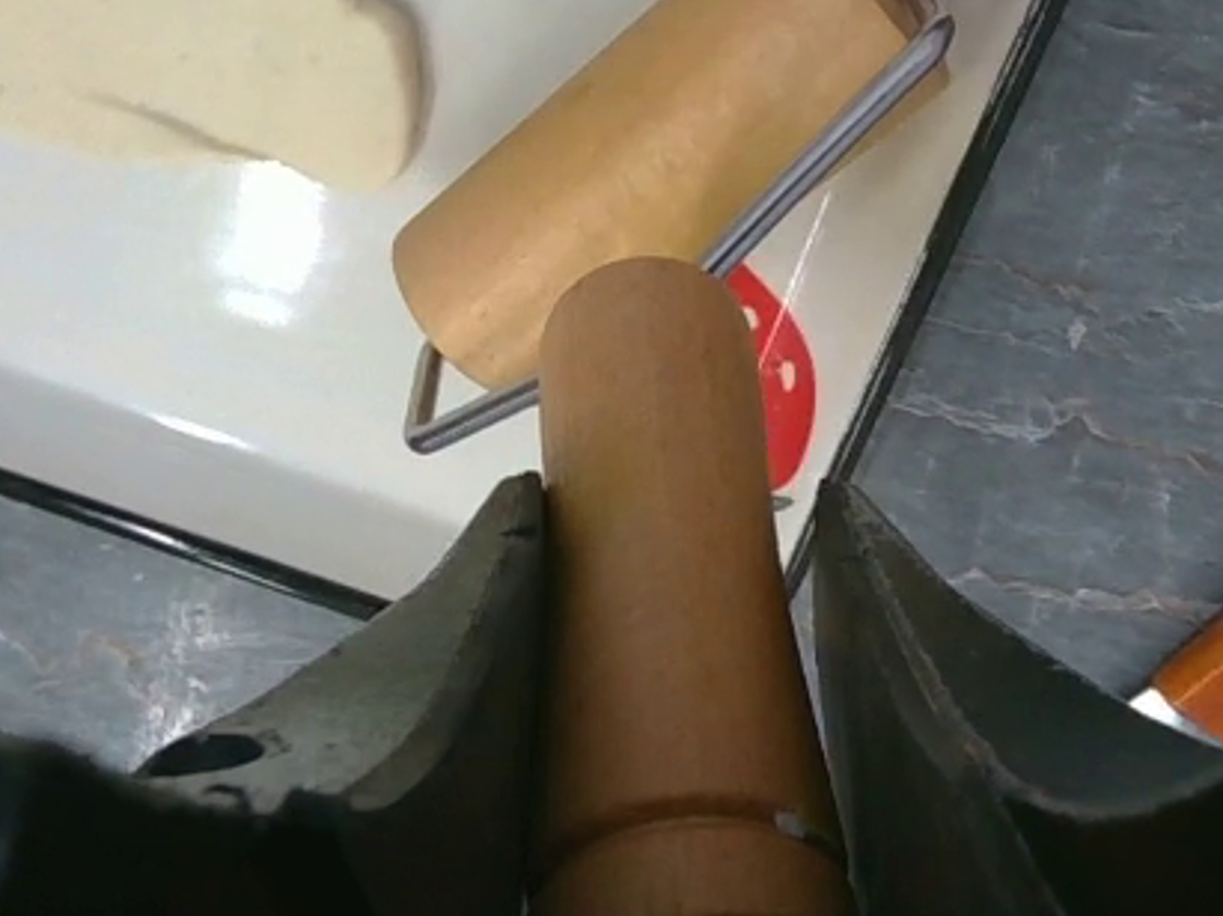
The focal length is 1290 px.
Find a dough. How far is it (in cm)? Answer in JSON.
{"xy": [129, 13], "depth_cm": 23.6}
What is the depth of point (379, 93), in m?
0.239
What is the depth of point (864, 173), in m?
0.238
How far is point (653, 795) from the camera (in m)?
0.107
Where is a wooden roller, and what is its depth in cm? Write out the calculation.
Pixel: (653, 147)
Edges: (584, 69), (725, 227)
Apparent span = √((725 - 584)² + (227 - 69)²) = 212 px
True span ≈ 3.3 cm
Distance = focal length × true span / apparent span = 1290 × 3.3 / 212 = 20.1 cm
